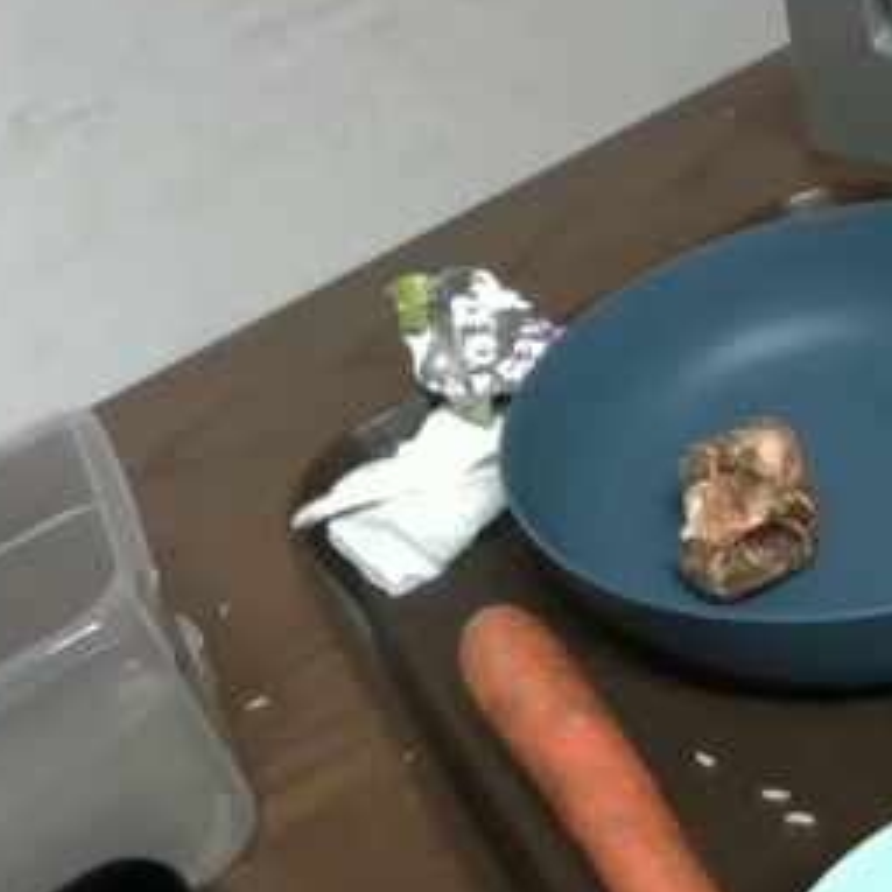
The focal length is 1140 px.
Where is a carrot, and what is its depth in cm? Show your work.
Pixel: (596, 781)
Edges: (567, 832), (650, 774)
Apparent size = sqrt((650 - 567)^2 + (832 - 774)^2) = 101 px
Actual size ≈ 2.4 cm
Depth = focal length * actual size / apparent size = 1140 * 2.4 / 101 = 27.1 cm
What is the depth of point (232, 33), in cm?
58.2
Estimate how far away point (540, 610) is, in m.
0.36
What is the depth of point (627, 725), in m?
0.31
